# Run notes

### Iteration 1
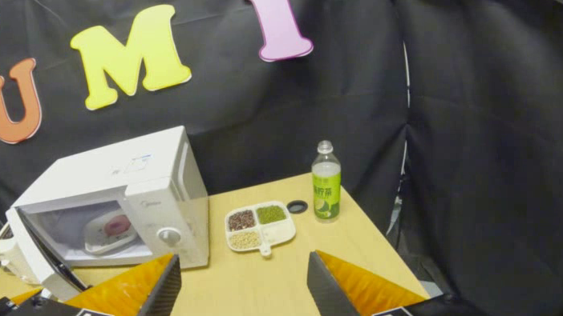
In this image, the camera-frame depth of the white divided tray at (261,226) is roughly fifty-seven centimetres.
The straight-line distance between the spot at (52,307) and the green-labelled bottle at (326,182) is forty-nine centimetres.

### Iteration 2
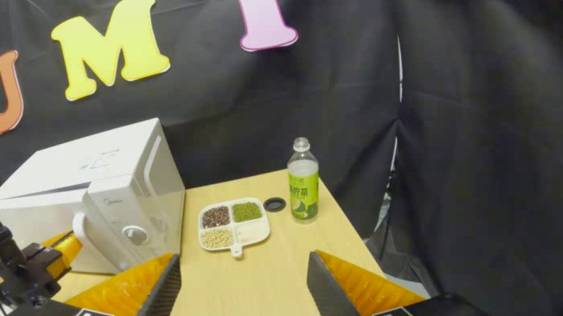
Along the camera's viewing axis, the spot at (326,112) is eighty-one centimetres out.
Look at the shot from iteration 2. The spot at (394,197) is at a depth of one hundred four centimetres.
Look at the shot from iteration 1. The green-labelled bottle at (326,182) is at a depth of fifty-one centimetres.
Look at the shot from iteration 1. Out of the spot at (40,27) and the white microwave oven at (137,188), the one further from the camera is the spot at (40,27).
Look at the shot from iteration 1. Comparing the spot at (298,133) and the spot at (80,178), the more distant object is the spot at (298,133).
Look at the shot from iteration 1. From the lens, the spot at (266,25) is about sixty-eight centimetres away.
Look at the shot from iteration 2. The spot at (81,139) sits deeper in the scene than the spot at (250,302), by seventeen centimetres.
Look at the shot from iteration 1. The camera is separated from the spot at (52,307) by five centimetres.
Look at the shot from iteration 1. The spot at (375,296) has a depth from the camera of nine centimetres.
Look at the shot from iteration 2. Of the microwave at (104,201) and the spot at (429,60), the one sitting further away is the spot at (429,60).
